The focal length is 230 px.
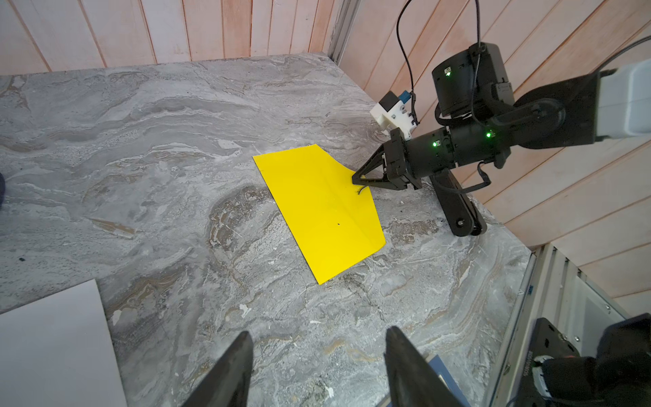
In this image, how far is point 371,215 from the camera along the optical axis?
388 mm

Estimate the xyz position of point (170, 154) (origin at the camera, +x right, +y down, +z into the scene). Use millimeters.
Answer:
(-216, -75, 331)

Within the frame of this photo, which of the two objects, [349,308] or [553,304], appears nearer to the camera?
[349,308]

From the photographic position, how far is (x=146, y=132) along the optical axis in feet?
1.108

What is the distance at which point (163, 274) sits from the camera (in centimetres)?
25.1

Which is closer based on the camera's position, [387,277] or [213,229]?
[213,229]

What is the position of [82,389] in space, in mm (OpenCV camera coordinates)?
(-198, 141, 190)

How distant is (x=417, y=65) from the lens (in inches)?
22.65

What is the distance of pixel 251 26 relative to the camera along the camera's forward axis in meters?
0.503

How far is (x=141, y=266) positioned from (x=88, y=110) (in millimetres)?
249

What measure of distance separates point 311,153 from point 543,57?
1.525 ft

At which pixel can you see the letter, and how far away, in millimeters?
(53, 345), 196 millimeters

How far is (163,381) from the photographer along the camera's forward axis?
0.208 m

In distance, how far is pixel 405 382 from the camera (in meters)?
0.073

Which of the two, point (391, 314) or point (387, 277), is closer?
point (391, 314)

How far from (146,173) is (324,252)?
0.855ft

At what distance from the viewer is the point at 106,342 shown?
0.682 feet

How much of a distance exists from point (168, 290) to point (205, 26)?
1.539 feet
